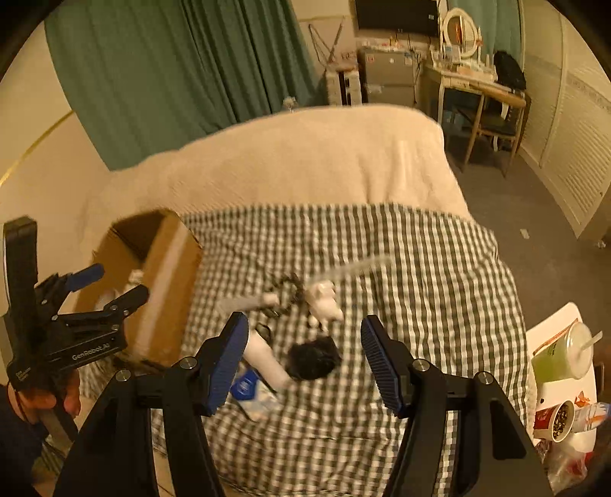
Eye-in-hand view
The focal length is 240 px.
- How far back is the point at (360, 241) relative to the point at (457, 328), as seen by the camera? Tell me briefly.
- About 11.6 cm further away.
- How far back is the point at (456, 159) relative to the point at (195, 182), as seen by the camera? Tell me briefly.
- About 99.6 cm further away.
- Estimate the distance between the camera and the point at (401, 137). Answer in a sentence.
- I'd say 51.1 cm.
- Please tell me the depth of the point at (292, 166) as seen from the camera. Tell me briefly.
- 53.0 cm, roughly.
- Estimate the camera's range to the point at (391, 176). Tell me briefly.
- About 47.7 cm.
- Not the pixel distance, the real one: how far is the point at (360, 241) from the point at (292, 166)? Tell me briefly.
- 25.2 cm or so.
